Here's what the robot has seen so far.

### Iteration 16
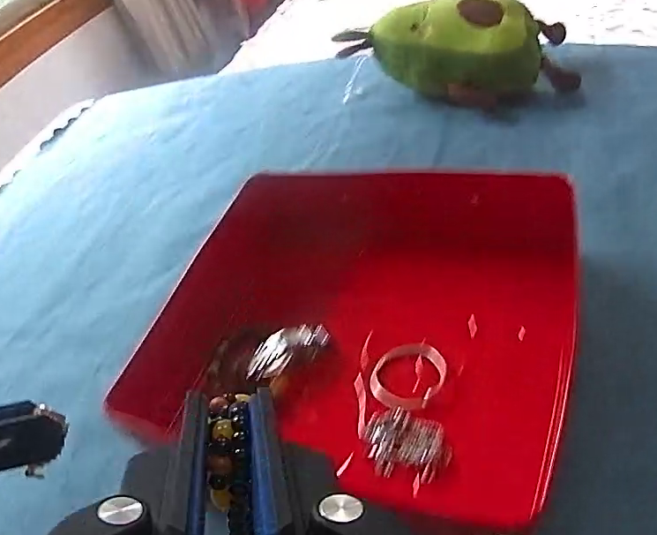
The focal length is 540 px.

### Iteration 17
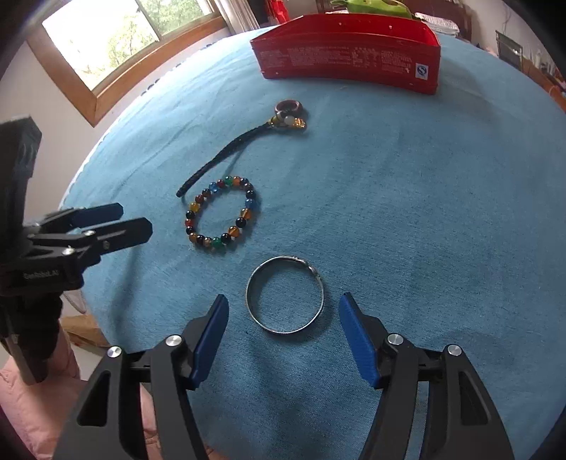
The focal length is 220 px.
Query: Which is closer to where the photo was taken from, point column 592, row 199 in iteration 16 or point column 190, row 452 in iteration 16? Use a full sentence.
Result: In the depth comparison of point column 592, row 199 in iteration 16 and point column 190, row 452 in iteration 16, the closer one is point column 190, row 452 in iteration 16.
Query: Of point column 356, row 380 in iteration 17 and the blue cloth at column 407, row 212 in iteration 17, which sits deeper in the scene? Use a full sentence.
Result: Of point column 356, row 380 in iteration 17 and the blue cloth at column 407, row 212 in iteration 17, the more distant from the viewpoint is the blue cloth at column 407, row 212 in iteration 17.
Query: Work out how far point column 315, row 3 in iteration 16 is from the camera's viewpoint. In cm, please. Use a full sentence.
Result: From the lens, point column 315, row 3 in iteration 16 is about 190.4 cm away.
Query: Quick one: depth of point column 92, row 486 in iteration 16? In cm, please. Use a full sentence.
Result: Relative to the camera, point column 92, row 486 in iteration 16 sits at a depth of 32.3 cm.
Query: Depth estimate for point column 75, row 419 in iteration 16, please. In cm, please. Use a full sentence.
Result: The distance between the lens and point column 75, row 419 in iteration 16 is 36.9 cm.
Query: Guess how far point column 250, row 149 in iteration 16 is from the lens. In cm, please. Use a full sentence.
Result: Relative to the camera, point column 250, row 149 in iteration 16 sits at a depth of 58.5 cm.
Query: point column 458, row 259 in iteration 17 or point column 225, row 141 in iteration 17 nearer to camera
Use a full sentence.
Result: Between point column 458, row 259 in iteration 17 and point column 225, row 141 in iteration 17, the one closer to the camera is point column 458, row 259 in iteration 17.
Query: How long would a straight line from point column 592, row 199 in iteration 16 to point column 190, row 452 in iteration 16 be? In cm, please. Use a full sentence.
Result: distance from point column 592, row 199 in iteration 16 to point column 190, row 452 in iteration 16 is roughly 39.1 cm
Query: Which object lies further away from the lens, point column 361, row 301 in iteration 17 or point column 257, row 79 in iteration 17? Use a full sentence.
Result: In terms of distance to the camera, between point column 361, row 301 in iteration 17 and point column 257, row 79 in iteration 17 the larger belongs to point column 257, row 79 in iteration 17.
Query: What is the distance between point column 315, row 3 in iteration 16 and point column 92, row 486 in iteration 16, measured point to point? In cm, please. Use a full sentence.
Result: Measured in 3D, the distance from point column 315, row 3 in iteration 16 to point column 92, row 486 in iteration 16 is 196.3 cm.
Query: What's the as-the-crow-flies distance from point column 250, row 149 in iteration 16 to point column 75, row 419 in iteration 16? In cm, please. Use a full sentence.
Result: As the crow flies, point column 250, row 149 in iteration 16 to point column 75, row 419 in iteration 16 is 34.5 cm.
